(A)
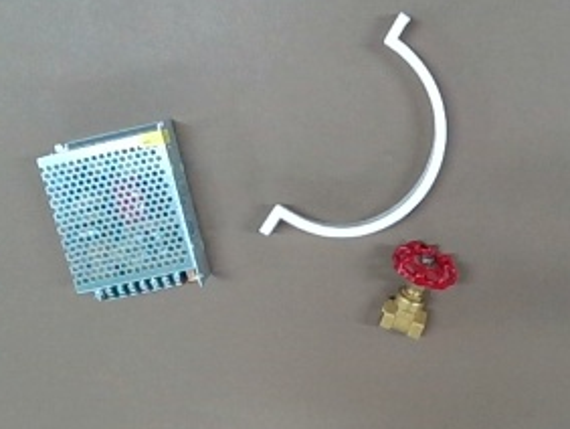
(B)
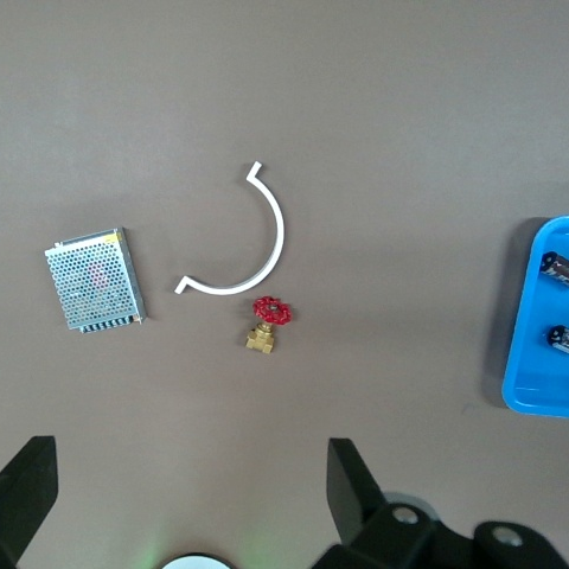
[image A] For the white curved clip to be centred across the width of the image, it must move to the left.
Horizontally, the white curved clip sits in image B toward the left.
